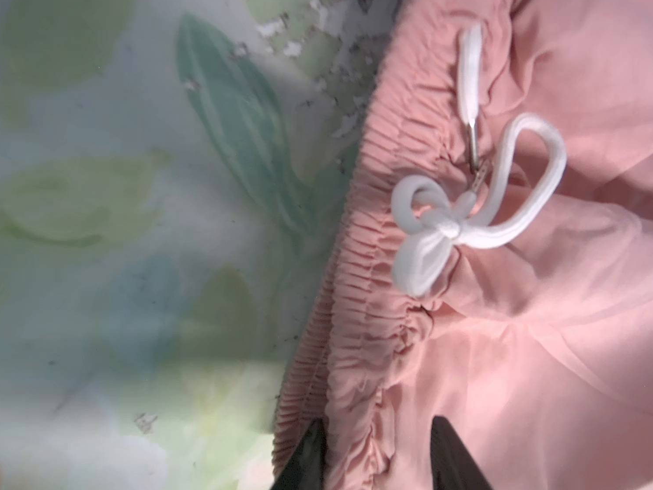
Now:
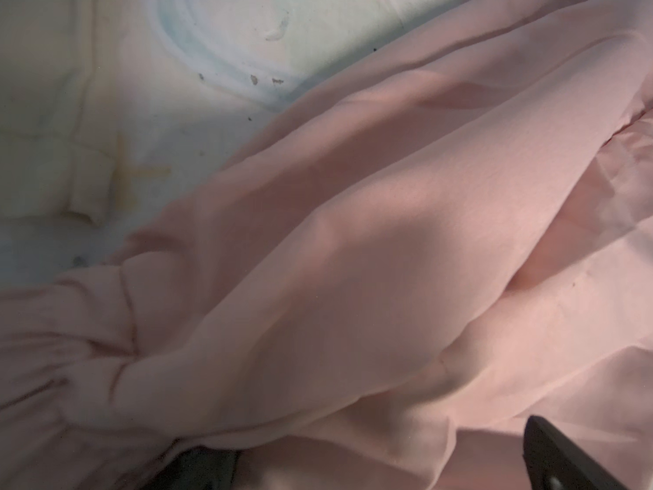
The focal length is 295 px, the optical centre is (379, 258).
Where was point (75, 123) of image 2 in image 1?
out of view
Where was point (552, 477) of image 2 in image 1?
on the gripper
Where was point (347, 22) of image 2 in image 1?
out of view
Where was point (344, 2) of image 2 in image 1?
out of view
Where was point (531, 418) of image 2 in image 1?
moved
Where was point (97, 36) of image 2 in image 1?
out of view
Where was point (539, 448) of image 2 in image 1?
on the gripper
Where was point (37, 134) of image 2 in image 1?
out of view
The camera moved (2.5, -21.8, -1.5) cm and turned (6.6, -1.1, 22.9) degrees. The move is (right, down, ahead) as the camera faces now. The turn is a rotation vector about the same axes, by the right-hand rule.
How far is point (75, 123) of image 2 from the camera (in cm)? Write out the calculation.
Match in image 1: out of view, so can't triangulate
Depth ≈ 8.8 cm
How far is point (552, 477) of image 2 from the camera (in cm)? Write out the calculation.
Match in image 1: it moves with the camera, so can't triangulate
Depth ≈ 7.8 cm
